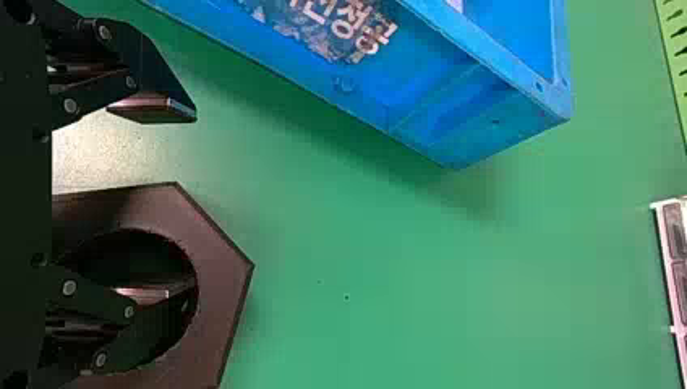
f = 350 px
how far away is the point at 556,107 from the point at 486,42
In centimeters, please. Digits only.
6.2
What depth would a depth sensor at the camera report for the point at 431,166, in centimeters? Digits only.
29.2
Based on this photo, what's the distance between the nut located at 224,271 and the point at 480,93, in centimeters? Digits only.
18.2
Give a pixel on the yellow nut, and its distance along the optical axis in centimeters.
no yellow nut in this image
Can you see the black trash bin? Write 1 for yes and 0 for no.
0
How much distance separates the camera from the bin located at 485,122, in centimeters? Digits only.
23.3
